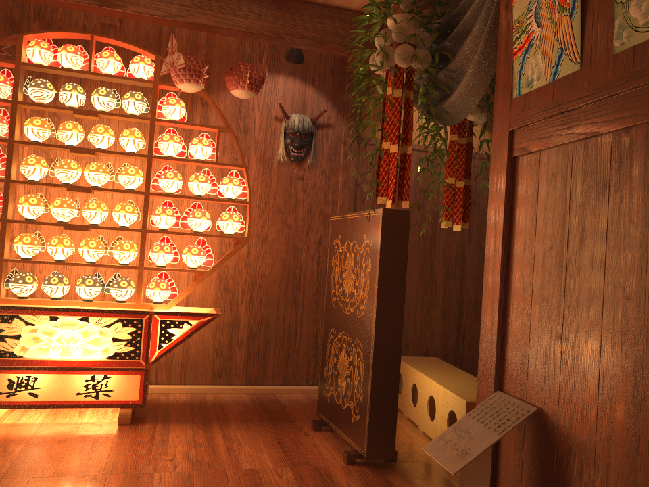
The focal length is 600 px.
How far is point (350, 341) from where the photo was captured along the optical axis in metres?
3.13

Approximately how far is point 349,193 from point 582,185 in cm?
283

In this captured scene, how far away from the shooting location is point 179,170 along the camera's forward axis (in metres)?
4.25

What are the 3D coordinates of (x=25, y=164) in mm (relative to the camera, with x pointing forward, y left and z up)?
(3438, 1662, 439)

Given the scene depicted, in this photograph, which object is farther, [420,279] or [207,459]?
[420,279]

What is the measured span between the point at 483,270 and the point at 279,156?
187 centimetres

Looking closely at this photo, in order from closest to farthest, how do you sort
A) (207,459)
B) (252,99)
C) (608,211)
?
(608,211)
(207,459)
(252,99)

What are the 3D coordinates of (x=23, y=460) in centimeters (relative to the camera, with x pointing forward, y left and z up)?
(276, 134, -97)

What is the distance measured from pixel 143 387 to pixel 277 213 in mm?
1555

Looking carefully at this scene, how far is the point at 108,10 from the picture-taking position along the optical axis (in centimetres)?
340

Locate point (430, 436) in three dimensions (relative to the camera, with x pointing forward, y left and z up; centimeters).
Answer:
(339, -60, -110)

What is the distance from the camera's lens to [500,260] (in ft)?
7.03

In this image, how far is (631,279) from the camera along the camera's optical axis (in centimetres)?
154

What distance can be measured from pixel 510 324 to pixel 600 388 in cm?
50

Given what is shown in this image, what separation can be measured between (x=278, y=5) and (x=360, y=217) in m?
1.44

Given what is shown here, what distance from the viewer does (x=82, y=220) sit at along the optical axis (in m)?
4.10

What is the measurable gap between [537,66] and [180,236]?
2894mm

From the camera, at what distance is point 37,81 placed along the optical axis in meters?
3.47

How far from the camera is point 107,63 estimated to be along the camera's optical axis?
3536 millimetres

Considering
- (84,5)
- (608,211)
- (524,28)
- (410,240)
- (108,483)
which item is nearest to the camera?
(608,211)

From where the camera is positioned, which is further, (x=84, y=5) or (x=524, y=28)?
(x=84, y=5)

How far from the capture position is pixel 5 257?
346 centimetres

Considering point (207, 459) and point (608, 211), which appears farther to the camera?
point (207, 459)
